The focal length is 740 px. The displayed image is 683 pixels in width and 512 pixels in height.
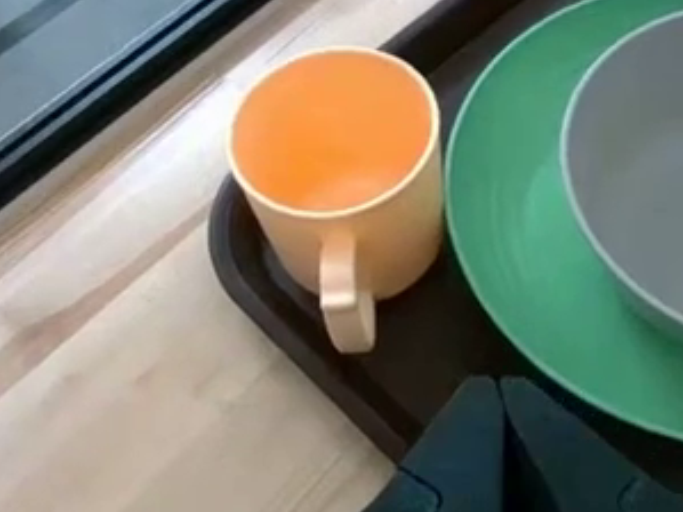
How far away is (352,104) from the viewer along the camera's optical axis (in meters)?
0.332

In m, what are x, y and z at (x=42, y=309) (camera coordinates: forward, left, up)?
(0.394, 0.149, -0.028)

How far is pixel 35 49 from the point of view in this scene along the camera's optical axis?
5.851 feet

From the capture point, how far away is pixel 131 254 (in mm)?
403

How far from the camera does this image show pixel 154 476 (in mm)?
338

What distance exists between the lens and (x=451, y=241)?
368 mm

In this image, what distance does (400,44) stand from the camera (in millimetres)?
423

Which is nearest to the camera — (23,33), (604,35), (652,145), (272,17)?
(652,145)

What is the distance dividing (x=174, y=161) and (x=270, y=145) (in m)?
0.119

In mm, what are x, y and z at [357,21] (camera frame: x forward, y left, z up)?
(468, -12, 145)

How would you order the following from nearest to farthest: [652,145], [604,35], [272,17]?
1. [652,145]
2. [604,35]
3. [272,17]

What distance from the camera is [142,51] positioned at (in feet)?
1.522

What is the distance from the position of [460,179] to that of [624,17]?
0.137 metres

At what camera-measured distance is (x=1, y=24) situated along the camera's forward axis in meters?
1.843

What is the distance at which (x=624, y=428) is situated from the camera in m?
0.307

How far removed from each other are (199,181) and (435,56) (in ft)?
0.499

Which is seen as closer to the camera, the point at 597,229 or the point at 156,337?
the point at 597,229

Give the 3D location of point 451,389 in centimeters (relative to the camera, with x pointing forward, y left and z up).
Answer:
(33.1, -5.0, -6.1)

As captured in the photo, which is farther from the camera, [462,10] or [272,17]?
[272,17]

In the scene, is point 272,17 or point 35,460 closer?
point 35,460

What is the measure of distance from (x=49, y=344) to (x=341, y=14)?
0.258 m

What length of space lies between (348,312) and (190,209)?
15.4 cm

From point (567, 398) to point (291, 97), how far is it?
179 mm
